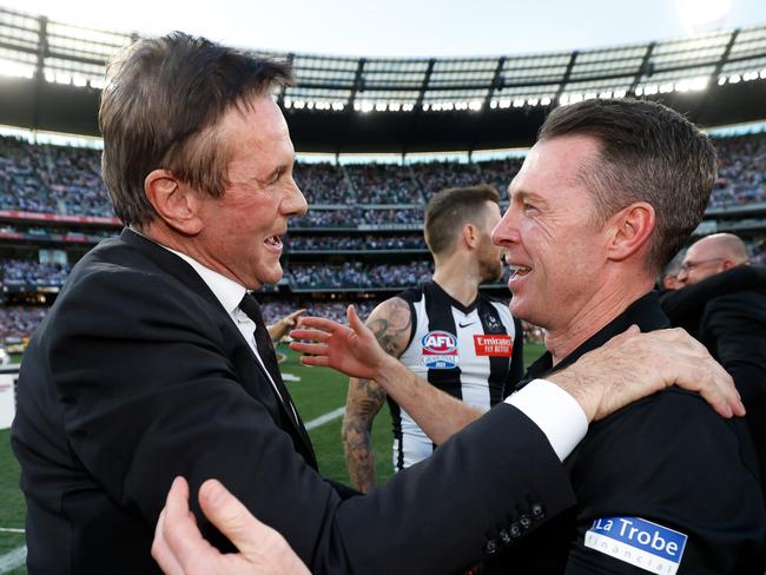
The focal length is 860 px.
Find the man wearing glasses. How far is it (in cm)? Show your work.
Location: (726, 318)
Endpoints: (702, 238), (764, 490)
Apparent size = √((764 - 702)² + (490 - 238)²) = 260 px
Physical size ≈ 71.5 cm
Distance = focal length · physical size / apparent size = 860 · 71.5 / 260 = 236.5 cm
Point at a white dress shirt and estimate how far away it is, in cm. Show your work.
Location: (528, 400)
Endpoints: (157, 244), (585, 428)
Apparent size = √((585 - 157)² + (428 - 244)²) = 466 px
Physical size ≈ 62.7 cm
Distance = focal length · physical size / apparent size = 860 · 62.7 / 466 = 115.7 cm
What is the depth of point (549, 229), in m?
1.507
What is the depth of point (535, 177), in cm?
152.4
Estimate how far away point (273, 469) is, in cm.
107.1
